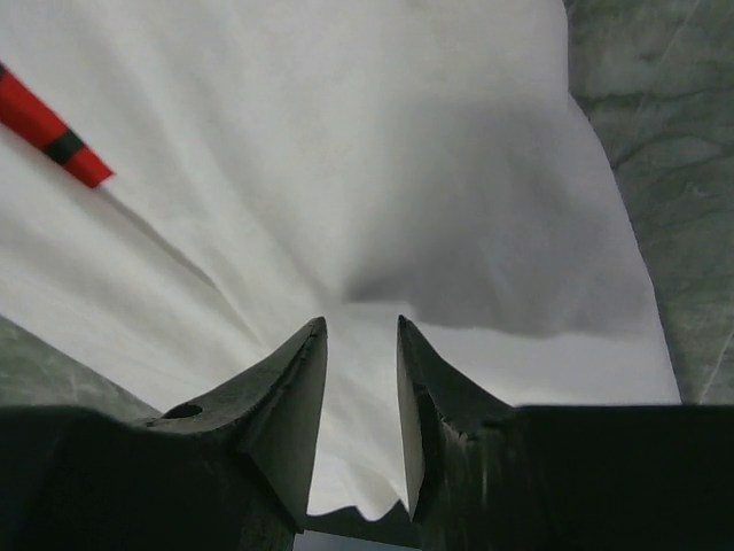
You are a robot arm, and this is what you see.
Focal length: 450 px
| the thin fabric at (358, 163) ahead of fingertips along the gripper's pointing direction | 0.9 inches |
